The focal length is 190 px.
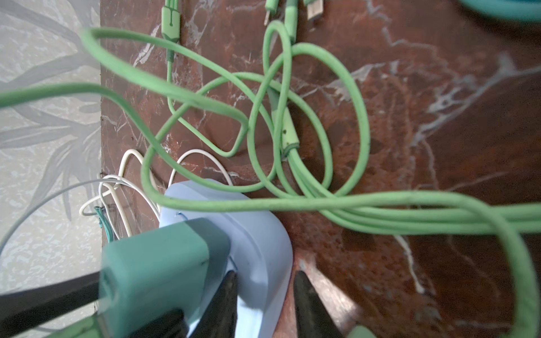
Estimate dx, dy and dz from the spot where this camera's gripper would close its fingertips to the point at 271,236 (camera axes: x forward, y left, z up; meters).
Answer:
(0.005, -0.005, 0.018)

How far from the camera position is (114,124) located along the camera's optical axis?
1.059 ft

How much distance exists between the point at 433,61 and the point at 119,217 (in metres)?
0.430

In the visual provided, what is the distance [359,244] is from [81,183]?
59.3 centimetres

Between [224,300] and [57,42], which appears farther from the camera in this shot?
[57,42]

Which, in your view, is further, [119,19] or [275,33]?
[119,19]

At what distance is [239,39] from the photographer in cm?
13.0

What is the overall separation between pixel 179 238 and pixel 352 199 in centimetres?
7.6

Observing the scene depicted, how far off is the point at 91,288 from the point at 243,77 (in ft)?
0.409

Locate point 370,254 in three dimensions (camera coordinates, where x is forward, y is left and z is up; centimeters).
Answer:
(8.6, -4.8, -3.6)

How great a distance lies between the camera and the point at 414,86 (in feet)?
0.240

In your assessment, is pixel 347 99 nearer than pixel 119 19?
Yes

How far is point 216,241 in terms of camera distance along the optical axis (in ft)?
0.295

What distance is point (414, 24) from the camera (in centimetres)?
7.2

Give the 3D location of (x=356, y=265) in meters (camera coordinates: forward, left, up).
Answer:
(0.090, -0.044, -0.042)

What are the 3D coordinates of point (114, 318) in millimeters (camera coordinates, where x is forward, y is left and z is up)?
(64, 50, -47)

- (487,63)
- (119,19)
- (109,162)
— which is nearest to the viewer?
(487,63)

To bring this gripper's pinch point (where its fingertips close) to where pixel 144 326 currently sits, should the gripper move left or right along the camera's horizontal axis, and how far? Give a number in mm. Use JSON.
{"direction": "left", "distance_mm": 42}

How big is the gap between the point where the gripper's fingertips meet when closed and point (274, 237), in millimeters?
19

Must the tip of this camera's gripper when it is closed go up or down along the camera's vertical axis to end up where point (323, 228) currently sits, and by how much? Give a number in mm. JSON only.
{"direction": "up", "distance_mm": 22}

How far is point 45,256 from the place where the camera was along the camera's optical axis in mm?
434

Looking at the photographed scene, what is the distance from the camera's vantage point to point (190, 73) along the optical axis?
0.171 meters

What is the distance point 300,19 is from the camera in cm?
10.1

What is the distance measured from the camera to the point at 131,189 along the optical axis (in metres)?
0.288

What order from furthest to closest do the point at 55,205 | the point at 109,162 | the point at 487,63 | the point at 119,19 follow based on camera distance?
the point at 55,205 > the point at 109,162 > the point at 119,19 > the point at 487,63

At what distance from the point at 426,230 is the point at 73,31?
24.07 inches

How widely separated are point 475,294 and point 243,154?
0.121 metres
